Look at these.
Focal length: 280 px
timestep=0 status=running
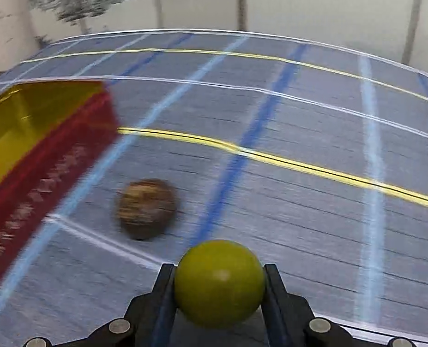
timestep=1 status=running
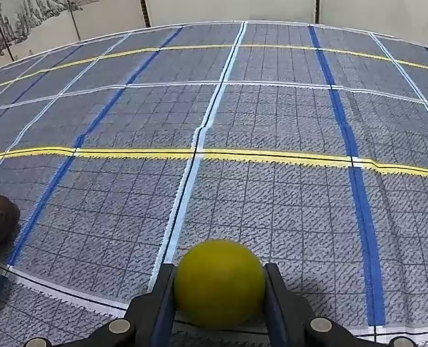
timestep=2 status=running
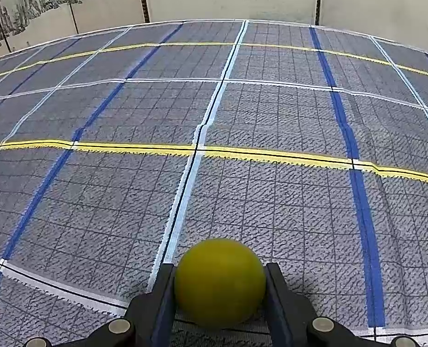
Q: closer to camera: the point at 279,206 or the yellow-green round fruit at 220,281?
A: the yellow-green round fruit at 220,281
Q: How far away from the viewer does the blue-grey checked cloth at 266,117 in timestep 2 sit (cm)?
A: 21.2 centimetres
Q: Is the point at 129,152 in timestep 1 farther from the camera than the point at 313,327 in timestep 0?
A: yes
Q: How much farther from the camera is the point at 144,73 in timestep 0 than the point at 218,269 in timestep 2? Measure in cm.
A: 26.3 centimetres
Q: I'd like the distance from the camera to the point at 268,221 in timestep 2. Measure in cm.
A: 14.5 centimetres
